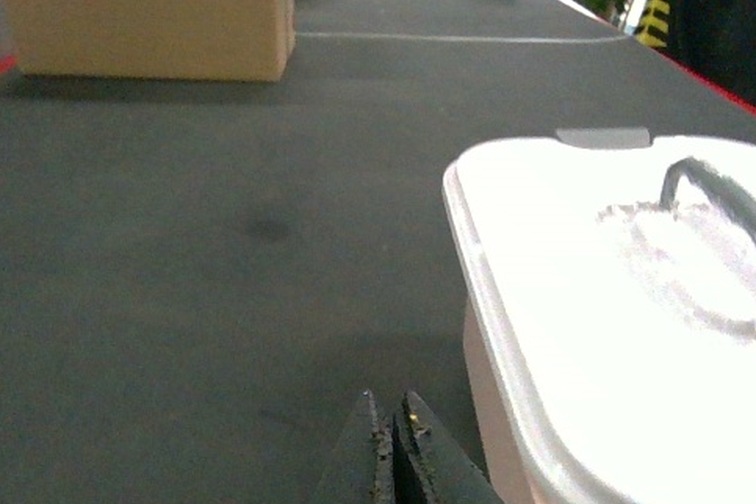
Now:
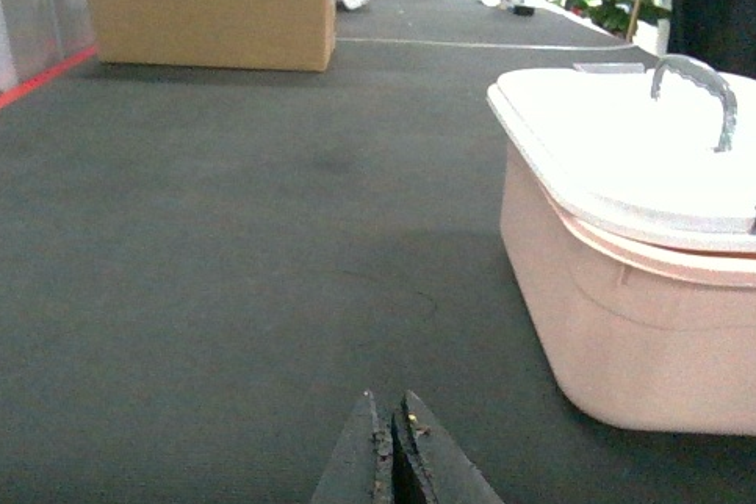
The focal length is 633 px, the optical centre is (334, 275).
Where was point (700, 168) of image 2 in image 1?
[745, 401]
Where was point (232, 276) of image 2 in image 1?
[114, 425]
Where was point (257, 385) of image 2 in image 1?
out of view
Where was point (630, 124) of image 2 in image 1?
[632, 271]
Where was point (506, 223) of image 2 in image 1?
[468, 346]
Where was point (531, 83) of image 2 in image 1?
[498, 178]
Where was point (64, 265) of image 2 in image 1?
out of view
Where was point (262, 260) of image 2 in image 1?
[157, 394]
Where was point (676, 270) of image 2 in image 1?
out of view
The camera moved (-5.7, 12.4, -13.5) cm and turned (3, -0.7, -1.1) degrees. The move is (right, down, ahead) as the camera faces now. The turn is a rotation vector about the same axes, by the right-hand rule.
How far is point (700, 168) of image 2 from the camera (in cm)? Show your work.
In image 1: (745, 401)
Lens distortion: small
With the camera's turn undone = (745, 401) rotated by (-3, 0.7, 1.1) degrees = (758, 445)
Shift in y = 445 - 168 = 277 px
Pixels from centre = 445 - 275 = 170 px
Depth = (focal length · move down - pixels from centre · move ahead) / shift = (633 · 12.4 - 170 · (-13.5)) / 277 = (7849.2 - (-2295)) / 277 = 10144.2 / 277 = 36.6 cm
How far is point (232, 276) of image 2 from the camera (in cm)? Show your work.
In image 1: (114, 425)
Lens distortion: small
With the camera's turn undone = (114, 425) rotated by (-3, 0.7, 1.1) degrees = (116, 456)
Shift in y = 456 - 276 = 180 px
Pixels from centre = 456 - 275 = 181 px
Depth = (focal length · move down - pixels from centre · move ahead) / shift = (633 · 12.4 - 181 · (-13.5)) / 180 = (7849.2 - (-2443.5)) / 180 = 10292.7 / 180 = 57.2 cm
